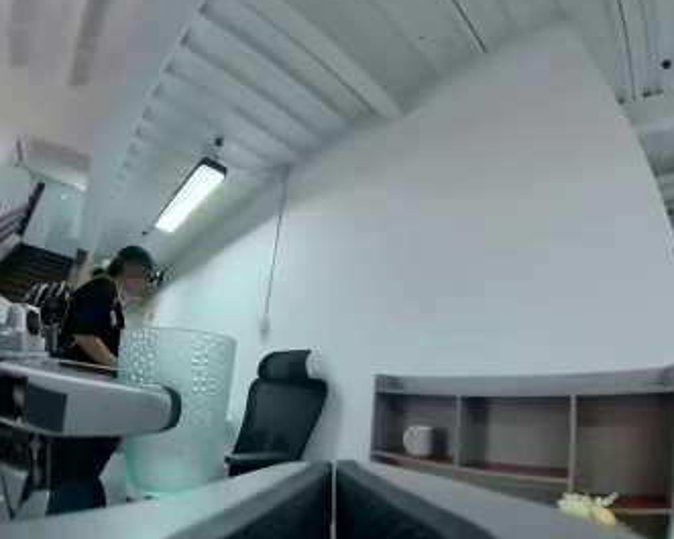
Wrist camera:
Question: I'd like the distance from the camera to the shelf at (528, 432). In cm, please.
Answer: 72.9

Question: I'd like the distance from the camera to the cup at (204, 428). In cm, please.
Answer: 16.6

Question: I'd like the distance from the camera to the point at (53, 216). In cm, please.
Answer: 324.3

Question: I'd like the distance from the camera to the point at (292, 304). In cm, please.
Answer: 177.0

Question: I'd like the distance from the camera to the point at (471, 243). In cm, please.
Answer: 110.0

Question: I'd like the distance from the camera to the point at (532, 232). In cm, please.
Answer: 94.3

